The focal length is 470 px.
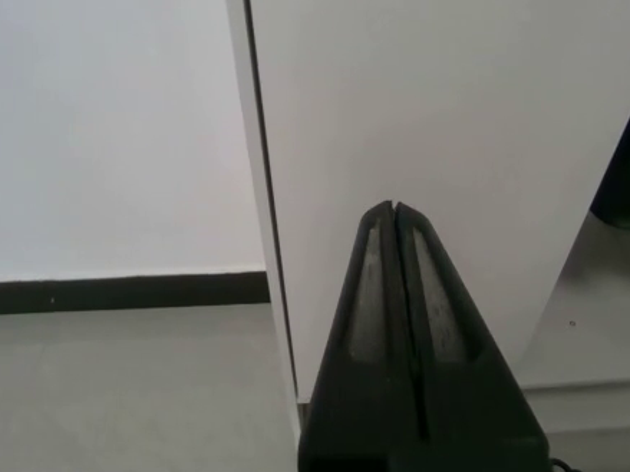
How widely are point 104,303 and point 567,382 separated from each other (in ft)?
2.33

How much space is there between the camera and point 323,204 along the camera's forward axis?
33.0 centimetres

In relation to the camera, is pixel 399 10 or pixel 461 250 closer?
pixel 399 10

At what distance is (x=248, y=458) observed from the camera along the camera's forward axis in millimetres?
641

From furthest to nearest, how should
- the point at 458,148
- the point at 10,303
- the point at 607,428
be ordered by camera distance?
the point at 10,303, the point at 607,428, the point at 458,148

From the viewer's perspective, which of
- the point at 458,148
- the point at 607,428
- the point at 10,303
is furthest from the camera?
the point at 10,303

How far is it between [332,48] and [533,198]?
19.1 centimetres

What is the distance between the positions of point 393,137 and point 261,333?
547 millimetres

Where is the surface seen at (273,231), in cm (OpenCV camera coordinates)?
(-2.9, -0.3, 33.9)

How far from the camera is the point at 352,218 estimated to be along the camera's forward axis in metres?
0.34

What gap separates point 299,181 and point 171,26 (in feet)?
1.08

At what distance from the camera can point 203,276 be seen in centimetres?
78.1

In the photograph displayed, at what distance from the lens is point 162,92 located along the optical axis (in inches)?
23.07

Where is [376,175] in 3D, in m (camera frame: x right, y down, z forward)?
(0.043, -0.041, 0.318)

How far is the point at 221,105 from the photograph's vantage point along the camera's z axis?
0.60m

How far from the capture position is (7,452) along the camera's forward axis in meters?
0.67

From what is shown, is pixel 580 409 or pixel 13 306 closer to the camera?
pixel 580 409

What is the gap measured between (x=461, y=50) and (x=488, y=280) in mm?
211

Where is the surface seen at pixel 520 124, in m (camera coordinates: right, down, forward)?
(0.135, -0.074, 0.298)

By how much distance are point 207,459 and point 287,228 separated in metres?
0.45

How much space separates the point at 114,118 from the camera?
1.994ft

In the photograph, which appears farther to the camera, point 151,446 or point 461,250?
point 151,446

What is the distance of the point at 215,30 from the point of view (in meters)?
0.54
